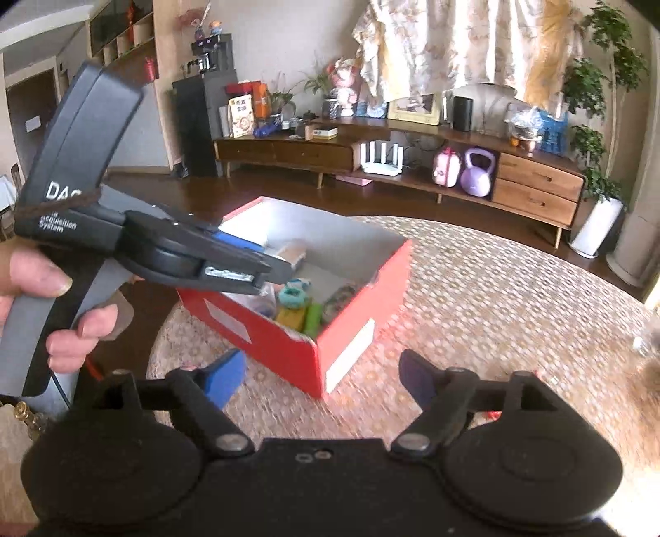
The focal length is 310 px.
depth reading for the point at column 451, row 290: 0.47 meters
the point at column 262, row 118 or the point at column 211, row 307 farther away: the point at column 262, row 118
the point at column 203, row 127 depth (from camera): 2.10 meters
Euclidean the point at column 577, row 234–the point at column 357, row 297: 1.77 meters
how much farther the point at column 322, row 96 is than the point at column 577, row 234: 0.52 meters
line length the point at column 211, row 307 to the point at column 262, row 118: 2.17 meters
